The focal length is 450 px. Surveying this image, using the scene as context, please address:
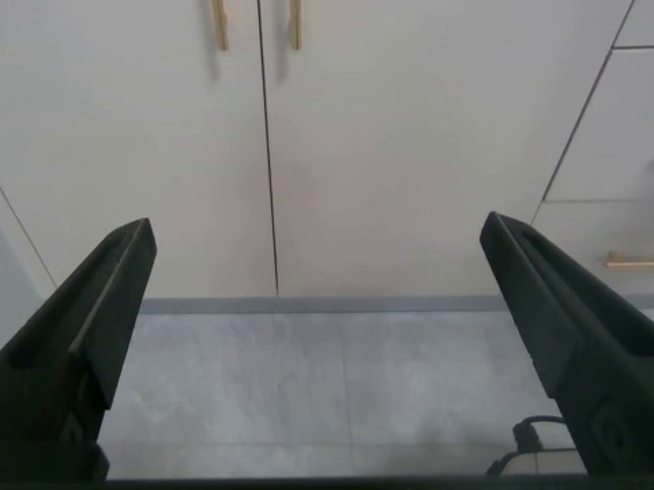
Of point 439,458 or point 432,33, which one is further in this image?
point 439,458

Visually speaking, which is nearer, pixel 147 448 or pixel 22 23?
pixel 22 23

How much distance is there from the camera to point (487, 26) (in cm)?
53.0

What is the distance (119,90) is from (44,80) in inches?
3.49

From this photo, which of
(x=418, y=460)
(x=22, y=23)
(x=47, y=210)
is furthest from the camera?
(x=418, y=460)

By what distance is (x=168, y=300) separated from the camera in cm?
89.9

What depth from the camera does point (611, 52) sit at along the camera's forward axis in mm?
568

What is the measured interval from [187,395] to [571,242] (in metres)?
0.749

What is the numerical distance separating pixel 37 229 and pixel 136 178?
204 mm

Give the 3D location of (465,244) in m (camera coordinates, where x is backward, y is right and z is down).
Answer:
(-0.788, 0.235, -0.001)

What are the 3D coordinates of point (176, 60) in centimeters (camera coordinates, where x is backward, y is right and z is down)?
(-51.4, -17.9, -22.0)

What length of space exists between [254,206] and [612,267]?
2.144 ft

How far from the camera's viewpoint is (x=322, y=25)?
0.508 m

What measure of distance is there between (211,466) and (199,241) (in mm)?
387

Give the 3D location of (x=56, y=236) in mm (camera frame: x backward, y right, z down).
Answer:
(-684, -441, -15)

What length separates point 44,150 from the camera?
575mm

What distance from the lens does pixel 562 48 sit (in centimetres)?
55.8

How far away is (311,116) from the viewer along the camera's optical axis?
587mm

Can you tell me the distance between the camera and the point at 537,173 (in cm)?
68.9

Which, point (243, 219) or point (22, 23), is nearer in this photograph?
point (22, 23)

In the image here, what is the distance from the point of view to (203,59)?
517 mm

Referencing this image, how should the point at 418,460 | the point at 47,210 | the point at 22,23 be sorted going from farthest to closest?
the point at 418,460 → the point at 47,210 → the point at 22,23

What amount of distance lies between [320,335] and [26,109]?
0.654m
